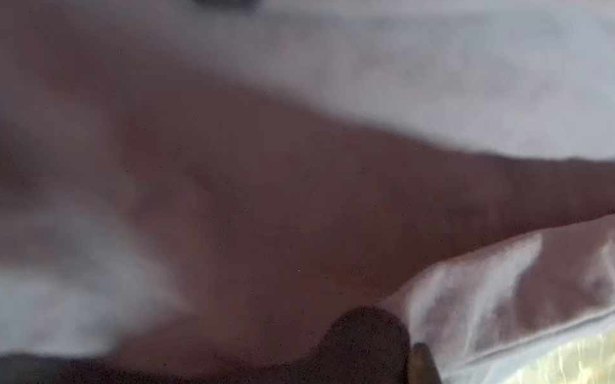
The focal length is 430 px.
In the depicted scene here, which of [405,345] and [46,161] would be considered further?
[46,161]

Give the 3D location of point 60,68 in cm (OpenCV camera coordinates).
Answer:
(-6.7, -3.4, 13.4)

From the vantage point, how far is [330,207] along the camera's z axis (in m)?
0.163

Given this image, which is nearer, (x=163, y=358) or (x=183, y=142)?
(x=183, y=142)

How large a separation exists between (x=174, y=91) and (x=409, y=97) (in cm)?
7.9

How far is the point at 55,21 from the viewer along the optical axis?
13.0cm

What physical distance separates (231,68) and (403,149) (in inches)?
2.64

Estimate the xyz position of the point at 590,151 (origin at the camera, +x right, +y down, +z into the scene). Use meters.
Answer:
(0.133, -0.017, 0.180)

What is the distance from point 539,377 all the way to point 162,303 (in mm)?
188

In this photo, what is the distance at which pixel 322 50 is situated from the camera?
0.144m

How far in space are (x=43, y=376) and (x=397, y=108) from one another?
13.5cm

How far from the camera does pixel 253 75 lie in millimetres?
143

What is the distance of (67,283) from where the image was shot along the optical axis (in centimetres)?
15.3

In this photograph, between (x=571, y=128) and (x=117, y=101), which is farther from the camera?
(x=571, y=128)

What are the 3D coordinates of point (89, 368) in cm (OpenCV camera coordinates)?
(-6.5, 5.0, 16.2)

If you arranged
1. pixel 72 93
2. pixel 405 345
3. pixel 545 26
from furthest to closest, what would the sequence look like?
pixel 545 26 > pixel 72 93 > pixel 405 345

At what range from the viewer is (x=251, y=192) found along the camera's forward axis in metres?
0.156

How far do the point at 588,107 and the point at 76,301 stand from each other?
8.14 inches

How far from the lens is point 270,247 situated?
0.538 feet

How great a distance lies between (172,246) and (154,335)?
2.9cm

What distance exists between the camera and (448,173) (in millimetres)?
168

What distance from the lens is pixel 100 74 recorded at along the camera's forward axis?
136 millimetres

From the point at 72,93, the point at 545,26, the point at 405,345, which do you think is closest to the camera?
the point at 405,345
